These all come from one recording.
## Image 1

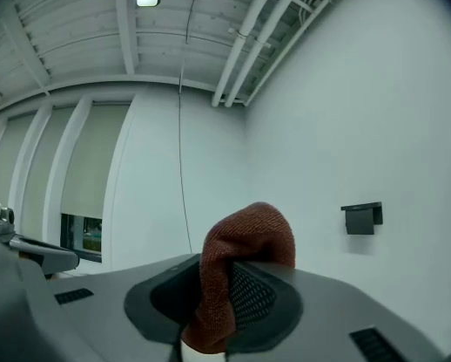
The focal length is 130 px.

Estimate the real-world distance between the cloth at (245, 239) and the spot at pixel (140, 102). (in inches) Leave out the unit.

83.7

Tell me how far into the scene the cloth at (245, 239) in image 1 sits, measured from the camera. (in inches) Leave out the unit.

3.4

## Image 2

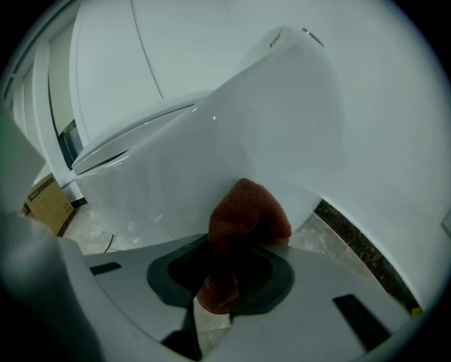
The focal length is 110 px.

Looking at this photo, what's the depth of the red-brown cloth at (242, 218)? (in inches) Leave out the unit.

3.5

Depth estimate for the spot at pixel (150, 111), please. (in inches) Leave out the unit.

25.5

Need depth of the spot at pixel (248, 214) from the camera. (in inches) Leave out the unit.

3.4

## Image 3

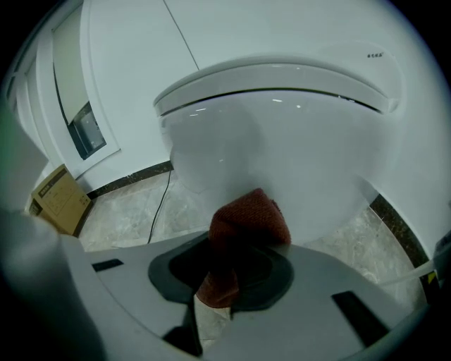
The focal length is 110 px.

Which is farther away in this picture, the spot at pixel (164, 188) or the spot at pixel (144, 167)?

spot at pixel (144, 167)

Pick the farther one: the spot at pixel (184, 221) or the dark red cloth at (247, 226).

spot at pixel (184, 221)

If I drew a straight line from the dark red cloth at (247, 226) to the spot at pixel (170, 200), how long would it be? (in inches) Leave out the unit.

23.6

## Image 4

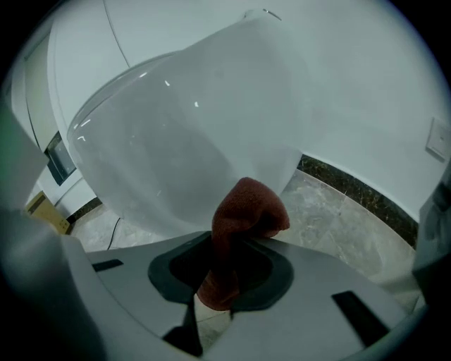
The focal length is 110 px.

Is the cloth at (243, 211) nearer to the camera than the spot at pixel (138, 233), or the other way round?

cloth at (243, 211)

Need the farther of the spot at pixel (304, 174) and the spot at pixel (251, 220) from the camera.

spot at pixel (304, 174)

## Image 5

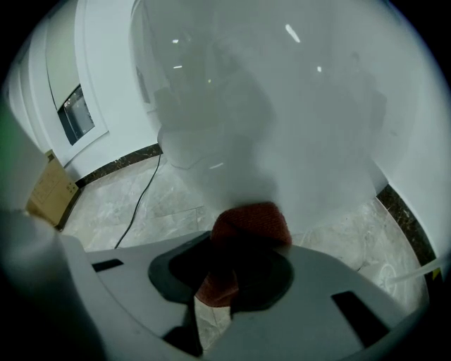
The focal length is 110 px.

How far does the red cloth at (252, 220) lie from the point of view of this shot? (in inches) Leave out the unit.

3.4

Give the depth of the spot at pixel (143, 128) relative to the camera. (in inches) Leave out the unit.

24.9

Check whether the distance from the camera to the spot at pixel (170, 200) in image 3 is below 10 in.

No.

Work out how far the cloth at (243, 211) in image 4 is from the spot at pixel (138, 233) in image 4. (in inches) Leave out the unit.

22.2

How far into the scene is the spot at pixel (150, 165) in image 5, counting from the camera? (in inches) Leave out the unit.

26.2

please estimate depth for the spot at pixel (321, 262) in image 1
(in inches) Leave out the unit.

24.5

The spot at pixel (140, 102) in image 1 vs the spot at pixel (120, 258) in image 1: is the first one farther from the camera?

Yes.

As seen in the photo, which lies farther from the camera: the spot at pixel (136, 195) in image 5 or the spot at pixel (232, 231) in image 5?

spot at pixel (136, 195) in image 5

